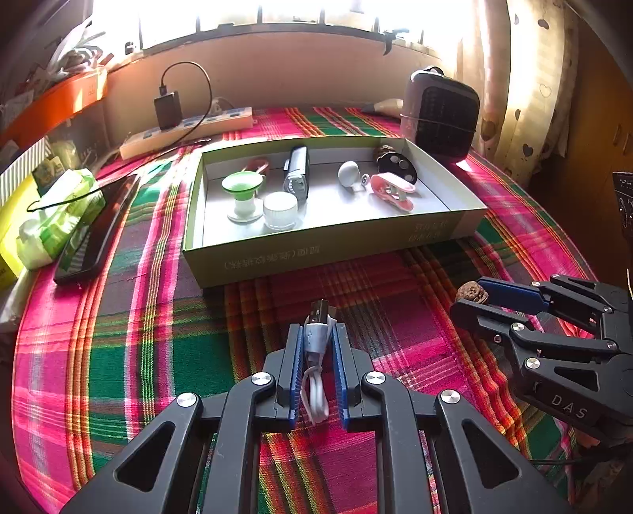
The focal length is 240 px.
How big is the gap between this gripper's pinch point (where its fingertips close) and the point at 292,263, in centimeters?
4.8

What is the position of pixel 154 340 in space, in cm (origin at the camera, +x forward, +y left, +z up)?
(12.4, 10.2, -4.5)

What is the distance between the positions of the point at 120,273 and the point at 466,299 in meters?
0.258

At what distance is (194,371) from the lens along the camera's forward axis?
0.117 metres

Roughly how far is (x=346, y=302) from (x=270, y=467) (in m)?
0.107

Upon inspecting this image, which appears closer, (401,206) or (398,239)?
(398,239)

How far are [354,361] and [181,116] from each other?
48.1 cm

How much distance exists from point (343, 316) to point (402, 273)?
0.058 m

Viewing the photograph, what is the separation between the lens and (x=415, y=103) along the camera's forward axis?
246 mm

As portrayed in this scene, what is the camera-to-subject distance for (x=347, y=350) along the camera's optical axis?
9.6 centimetres

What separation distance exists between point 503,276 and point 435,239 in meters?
0.078

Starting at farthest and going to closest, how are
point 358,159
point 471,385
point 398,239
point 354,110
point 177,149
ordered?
point 354,110, point 177,149, point 358,159, point 398,239, point 471,385

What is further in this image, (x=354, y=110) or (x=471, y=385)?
(x=354, y=110)

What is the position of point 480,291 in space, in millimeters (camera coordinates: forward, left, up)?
(133, -107, -15)

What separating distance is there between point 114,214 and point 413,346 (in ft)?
0.970

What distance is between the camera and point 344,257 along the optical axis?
0.550 feet

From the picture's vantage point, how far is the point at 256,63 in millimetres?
385

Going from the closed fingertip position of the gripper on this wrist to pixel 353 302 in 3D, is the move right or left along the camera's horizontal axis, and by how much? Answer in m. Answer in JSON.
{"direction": "right", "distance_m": 0.023}

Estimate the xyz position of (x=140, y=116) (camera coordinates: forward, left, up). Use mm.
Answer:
(374, 412, 358)

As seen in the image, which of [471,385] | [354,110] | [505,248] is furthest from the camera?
[354,110]

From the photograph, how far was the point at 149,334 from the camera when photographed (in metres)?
0.127

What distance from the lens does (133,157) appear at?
1.014 ft

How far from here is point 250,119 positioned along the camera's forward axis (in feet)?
1.132

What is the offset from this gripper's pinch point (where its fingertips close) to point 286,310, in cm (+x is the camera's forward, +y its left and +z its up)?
(1.5, 1.8, 0.9)

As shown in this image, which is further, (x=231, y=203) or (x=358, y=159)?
(x=358, y=159)

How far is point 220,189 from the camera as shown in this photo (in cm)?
22.2

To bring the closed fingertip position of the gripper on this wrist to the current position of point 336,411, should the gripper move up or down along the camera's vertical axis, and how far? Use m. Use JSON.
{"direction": "down", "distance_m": 0.038}
